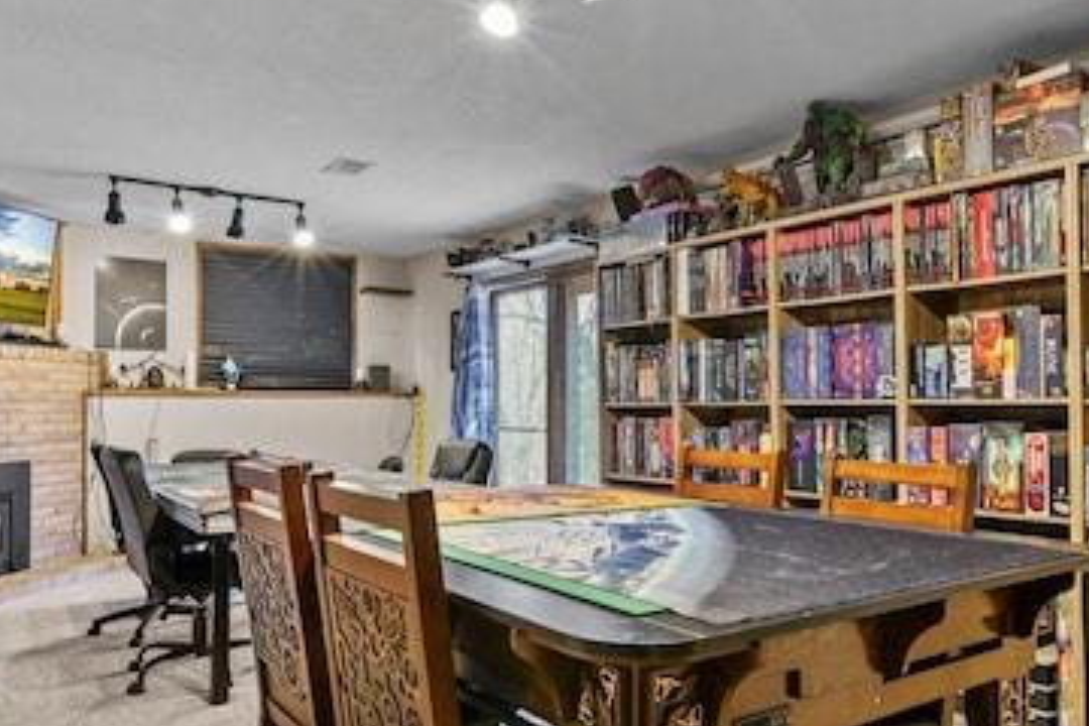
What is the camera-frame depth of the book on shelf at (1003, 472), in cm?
298.3
